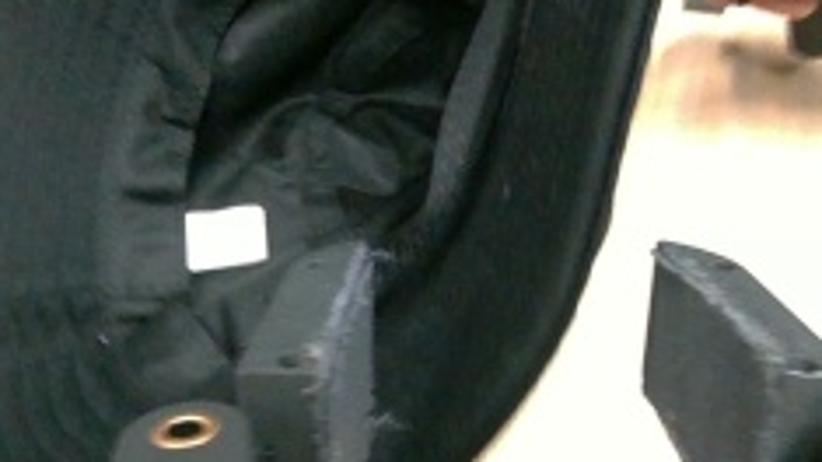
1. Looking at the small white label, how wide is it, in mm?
About 29 mm, judging by the image.
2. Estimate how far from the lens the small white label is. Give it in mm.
Close to 288 mm.
